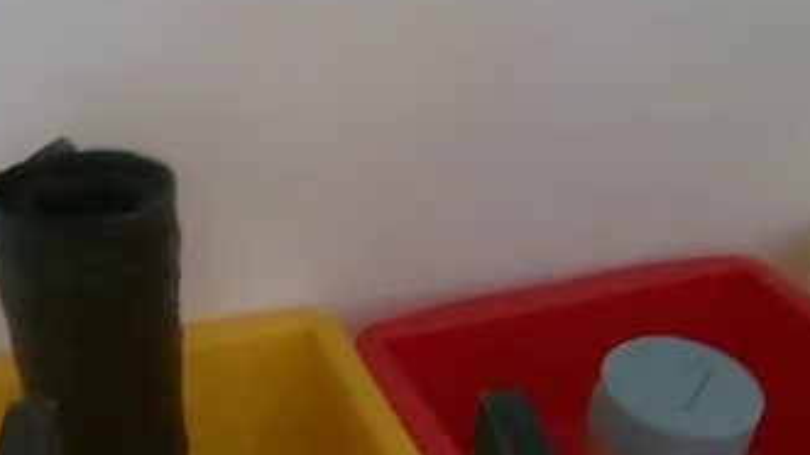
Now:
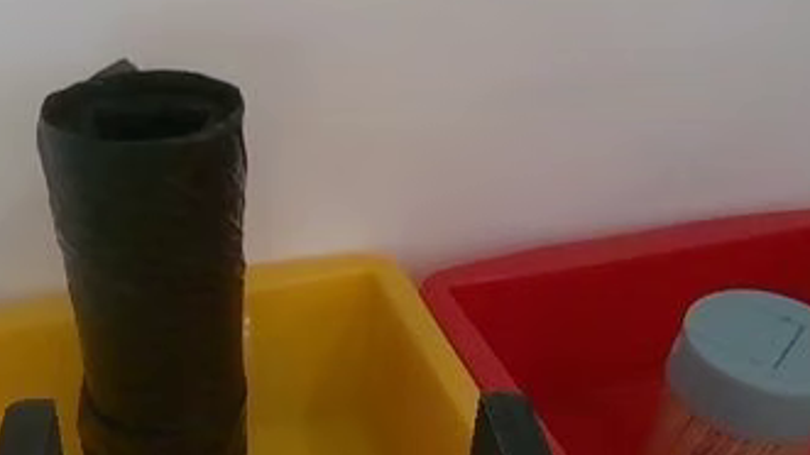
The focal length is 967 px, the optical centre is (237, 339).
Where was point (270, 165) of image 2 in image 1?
[207, 228]
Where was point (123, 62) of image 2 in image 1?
[61, 141]
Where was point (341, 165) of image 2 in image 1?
[276, 226]
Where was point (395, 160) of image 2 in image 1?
[327, 221]
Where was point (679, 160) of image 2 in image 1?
[595, 214]
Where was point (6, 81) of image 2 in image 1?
out of view
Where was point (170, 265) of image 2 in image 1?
[110, 335]
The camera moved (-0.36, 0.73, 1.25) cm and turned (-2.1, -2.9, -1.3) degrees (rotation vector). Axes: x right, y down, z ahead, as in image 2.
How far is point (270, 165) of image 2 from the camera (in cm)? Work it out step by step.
Match in image 1: (207, 228)
Lens distortion: small
Corrected for the turn = (207, 228) rotated by (2.1, 2.9, 1.3) degrees = (259, 192)
Shift in y = 192 − 165 = 27 px
Pixels from centre = 192 − 339 = -147 px
Depth = (focal length × move down − pixels from centre × move ahead) ÷ shift = (967 × 0.73 − (-147) × 1.25) ÷ 27 = (705.91 − (-183.75)) ÷ 27 = 889.66 ÷ 27 = 33.0 cm
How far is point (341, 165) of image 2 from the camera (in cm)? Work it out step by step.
Match in image 1: (276, 226)
Lens distortion: small
Corrected for the turn = (276, 226) rotated by (2.1, 2.9, 1.3) degrees = (328, 191)
Shift in y = 191 − 165 = 26 px
Pixels from centre = 191 − 339 = -148 px
Depth = (focal length × move down − pixels from centre × move ahead) ÷ shift = (967 × 0.73 − (-148) × 1.25) ÷ 26 = (705.91 − (-185)) ÷ 26 = 890.91 ÷ 26 = 34.3 cm
